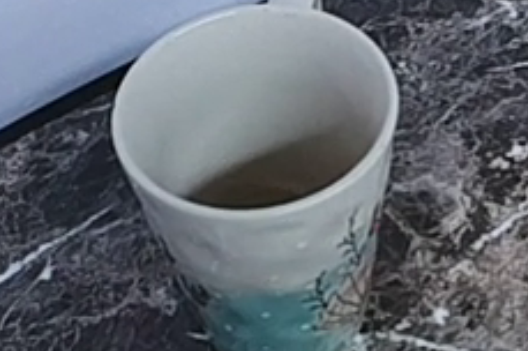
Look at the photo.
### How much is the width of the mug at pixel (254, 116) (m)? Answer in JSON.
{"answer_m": 0.081}

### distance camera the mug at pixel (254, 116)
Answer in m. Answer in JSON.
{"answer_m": 0.299}

